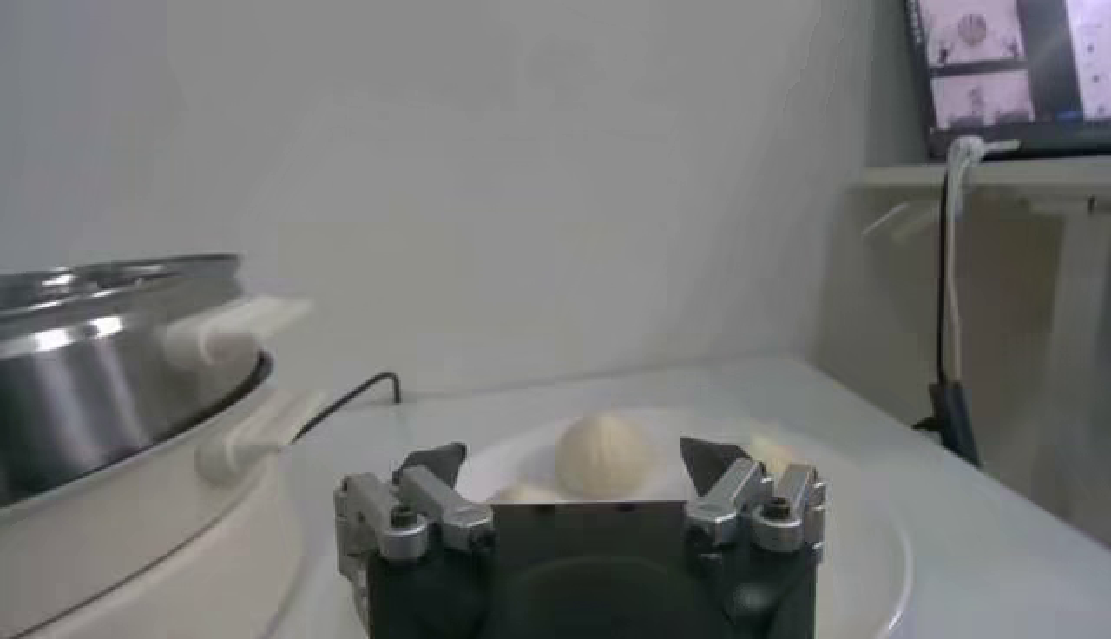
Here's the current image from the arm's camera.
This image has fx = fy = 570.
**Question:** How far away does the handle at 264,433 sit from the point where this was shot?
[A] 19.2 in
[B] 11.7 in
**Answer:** B

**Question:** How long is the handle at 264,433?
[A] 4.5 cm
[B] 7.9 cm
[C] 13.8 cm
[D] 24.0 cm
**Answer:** B

